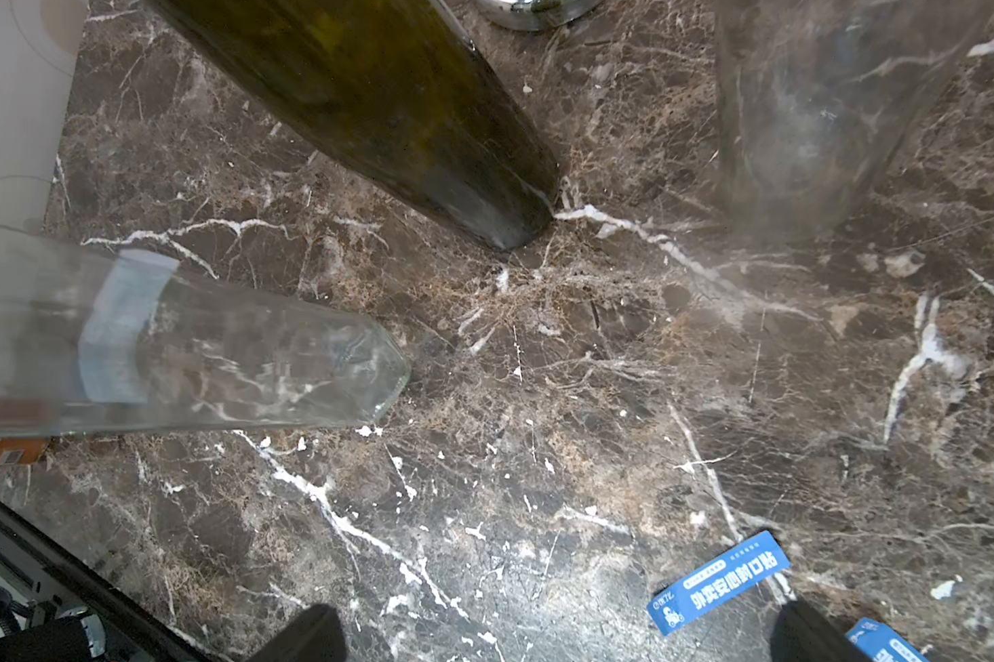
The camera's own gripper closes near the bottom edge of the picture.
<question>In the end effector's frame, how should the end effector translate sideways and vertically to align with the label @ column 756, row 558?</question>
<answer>Right by 4.1 inches, down by 4.1 inches</answer>
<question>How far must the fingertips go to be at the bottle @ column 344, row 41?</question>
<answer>~6.6 inches</answer>
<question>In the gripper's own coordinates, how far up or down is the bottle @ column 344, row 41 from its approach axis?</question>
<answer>Up by 4.3 inches</answer>
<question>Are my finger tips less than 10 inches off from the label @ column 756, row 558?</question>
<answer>Yes</answer>
